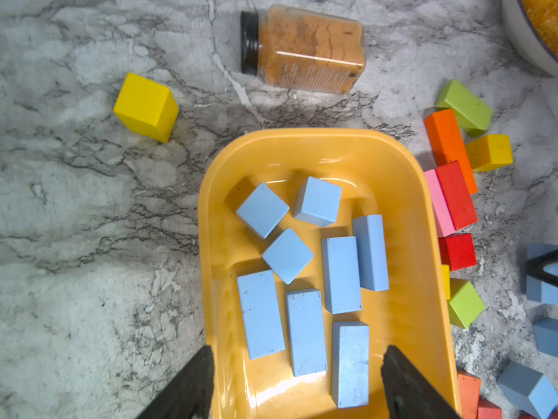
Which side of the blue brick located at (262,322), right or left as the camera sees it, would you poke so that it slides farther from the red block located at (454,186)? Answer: right
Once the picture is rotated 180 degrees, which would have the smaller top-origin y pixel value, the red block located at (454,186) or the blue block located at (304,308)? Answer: the blue block
